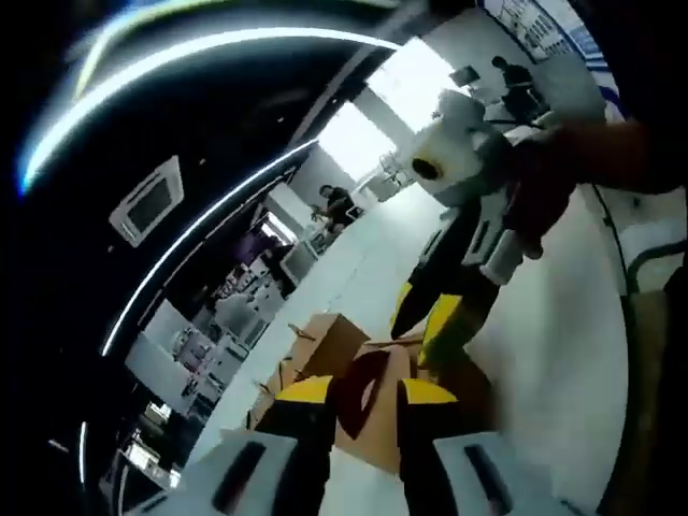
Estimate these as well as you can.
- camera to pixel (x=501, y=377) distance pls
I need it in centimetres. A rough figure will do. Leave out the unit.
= 16
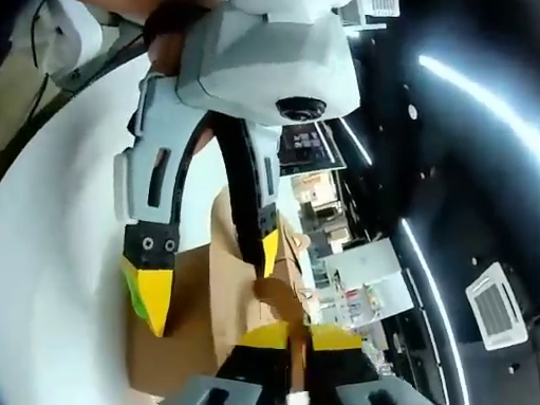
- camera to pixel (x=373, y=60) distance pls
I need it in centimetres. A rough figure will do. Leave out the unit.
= 298
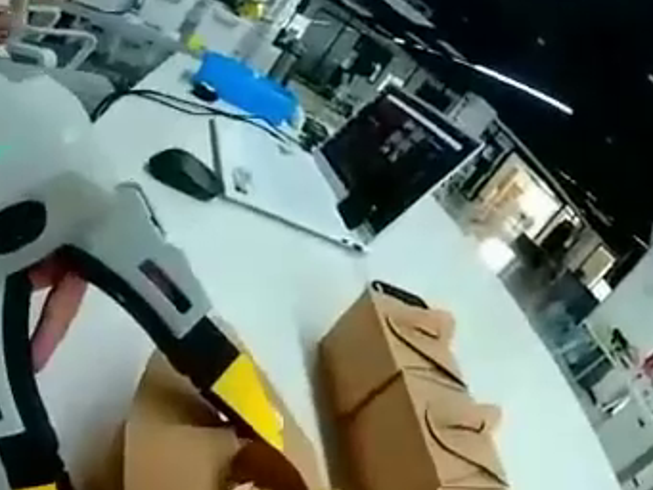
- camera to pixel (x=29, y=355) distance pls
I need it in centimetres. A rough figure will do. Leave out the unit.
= 12
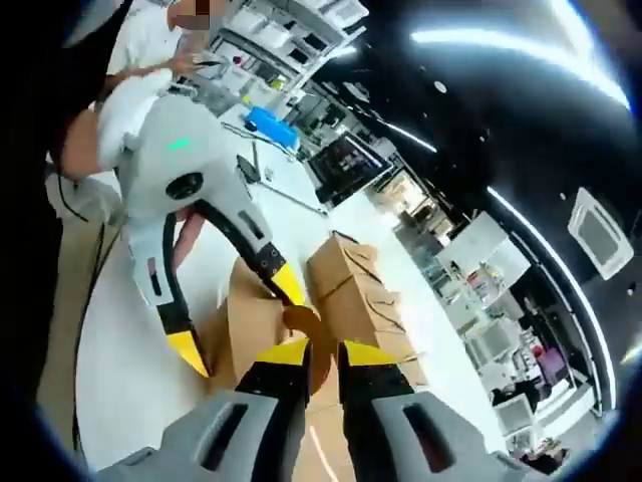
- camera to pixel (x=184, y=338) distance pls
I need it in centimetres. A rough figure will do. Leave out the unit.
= 11
